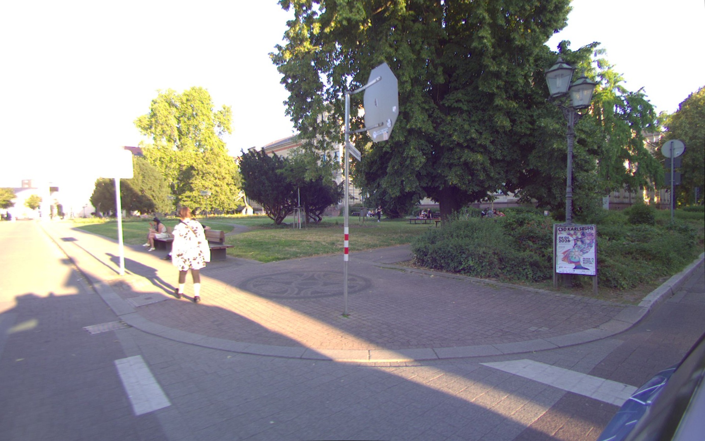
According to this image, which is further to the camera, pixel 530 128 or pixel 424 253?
pixel 530 128

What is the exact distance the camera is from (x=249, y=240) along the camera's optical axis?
578 inches

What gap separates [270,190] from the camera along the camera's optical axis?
73.0 ft

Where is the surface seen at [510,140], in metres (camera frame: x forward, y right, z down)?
(14.48, 6.48, -2.91)

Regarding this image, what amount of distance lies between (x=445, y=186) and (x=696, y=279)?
9.75 m

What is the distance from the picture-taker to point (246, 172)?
23722 mm

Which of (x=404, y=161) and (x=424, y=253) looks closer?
(x=424, y=253)

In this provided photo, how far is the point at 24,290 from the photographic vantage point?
779 centimetres

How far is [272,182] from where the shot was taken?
2338 cm

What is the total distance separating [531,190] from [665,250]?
5.73m

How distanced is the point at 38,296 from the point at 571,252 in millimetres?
10240

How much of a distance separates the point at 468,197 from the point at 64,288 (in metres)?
15.3

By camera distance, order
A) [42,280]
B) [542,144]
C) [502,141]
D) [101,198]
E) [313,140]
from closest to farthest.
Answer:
[42,280] < [542,144] < [502,141] < [313,140] < [101,198]

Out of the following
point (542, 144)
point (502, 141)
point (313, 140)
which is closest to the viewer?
point (542, 144)

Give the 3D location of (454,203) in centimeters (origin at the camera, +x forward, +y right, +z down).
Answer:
(1683, 495, -57)

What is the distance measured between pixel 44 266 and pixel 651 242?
16.9m

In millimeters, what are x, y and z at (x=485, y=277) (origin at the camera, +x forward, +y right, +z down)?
(7715, 2908, 1242)

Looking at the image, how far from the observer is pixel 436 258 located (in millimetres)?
9062

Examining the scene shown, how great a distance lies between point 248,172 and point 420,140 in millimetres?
13654

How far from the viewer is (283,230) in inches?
770

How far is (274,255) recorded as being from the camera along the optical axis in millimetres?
10821

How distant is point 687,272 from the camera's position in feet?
26.6
